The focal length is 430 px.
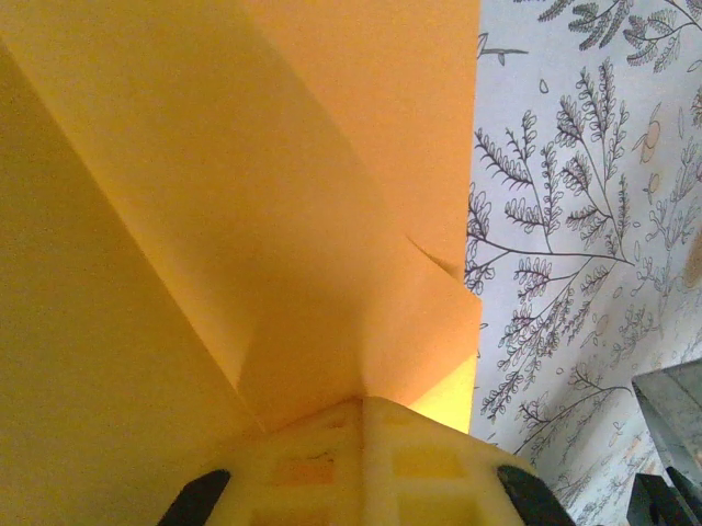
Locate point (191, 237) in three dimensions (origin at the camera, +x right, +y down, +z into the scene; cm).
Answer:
(-2.4, -0.4, 6.2)

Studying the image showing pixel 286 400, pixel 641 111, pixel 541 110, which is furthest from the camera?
pixel 641 111

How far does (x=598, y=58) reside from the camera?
110 millimetres

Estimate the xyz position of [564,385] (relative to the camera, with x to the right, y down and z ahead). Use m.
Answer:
(0.077, 0.045, 0.156)

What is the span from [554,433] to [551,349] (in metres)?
0.046

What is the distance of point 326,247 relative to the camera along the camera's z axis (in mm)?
76

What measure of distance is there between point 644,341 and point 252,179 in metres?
0.207

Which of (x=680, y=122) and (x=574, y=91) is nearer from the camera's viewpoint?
(x=574, y=91)

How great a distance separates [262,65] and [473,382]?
0.093 meters

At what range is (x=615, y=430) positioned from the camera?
212 millimetres

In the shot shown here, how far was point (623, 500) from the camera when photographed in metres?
0.263

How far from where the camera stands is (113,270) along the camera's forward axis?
0.057 meters

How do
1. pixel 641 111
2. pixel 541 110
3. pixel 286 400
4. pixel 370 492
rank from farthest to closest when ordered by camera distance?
pixel 641 111 > pixel 541 110 > pixel 286 400 > pixel 370 492

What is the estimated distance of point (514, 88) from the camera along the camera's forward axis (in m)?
0.094

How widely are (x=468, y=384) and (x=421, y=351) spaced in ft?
0.083

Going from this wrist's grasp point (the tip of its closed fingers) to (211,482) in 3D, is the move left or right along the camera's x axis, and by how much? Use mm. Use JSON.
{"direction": "left", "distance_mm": 22}

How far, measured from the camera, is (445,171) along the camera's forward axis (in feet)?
0.288

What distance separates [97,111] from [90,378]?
0.036 metres

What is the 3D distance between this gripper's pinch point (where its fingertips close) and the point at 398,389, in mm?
10

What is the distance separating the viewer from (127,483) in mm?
67

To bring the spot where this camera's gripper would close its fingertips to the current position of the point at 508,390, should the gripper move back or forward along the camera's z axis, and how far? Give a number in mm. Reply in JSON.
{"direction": "forward", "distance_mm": 38}

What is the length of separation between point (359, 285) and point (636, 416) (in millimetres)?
223

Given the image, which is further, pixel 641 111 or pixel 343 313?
pixel 641 111

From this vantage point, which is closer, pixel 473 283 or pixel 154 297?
pixel 154 297

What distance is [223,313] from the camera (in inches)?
2.68

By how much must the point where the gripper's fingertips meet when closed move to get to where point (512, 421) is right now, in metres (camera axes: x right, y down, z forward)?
(0.050, 0.018, 0.047)

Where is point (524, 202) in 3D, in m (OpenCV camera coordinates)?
(0.043, -0.016, 0.108)
